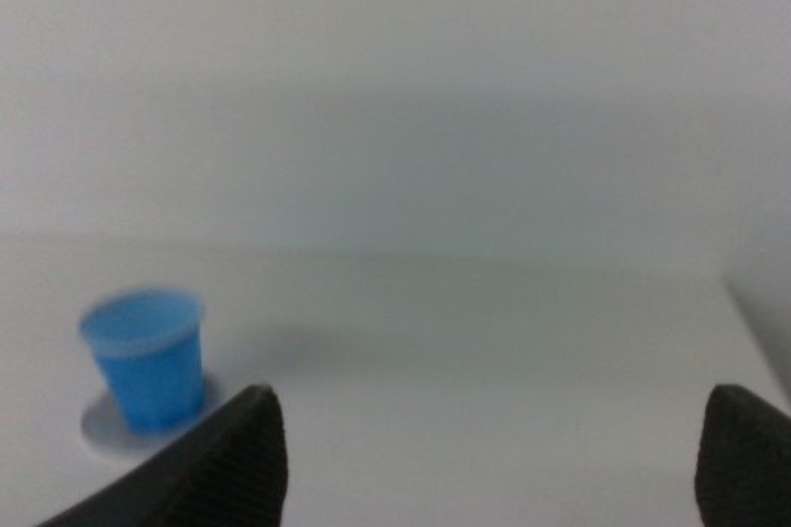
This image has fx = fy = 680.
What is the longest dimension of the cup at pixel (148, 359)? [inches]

In the real world, the longest dimension of the cup at pixel (148, 359) is about 3.6 in.

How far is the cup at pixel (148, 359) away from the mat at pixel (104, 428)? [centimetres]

The Euclidean distance from the cup at pixel (148, 359) to the mat at pixel (104, 428) measures 7.9 cm.

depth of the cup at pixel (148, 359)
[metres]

In this image, the depth of the cup at pixel (148, 359) is roughly 0.401 m.

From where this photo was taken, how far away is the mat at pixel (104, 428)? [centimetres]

The depth of the mat at pixel (104, 428) is 44.1 cm.

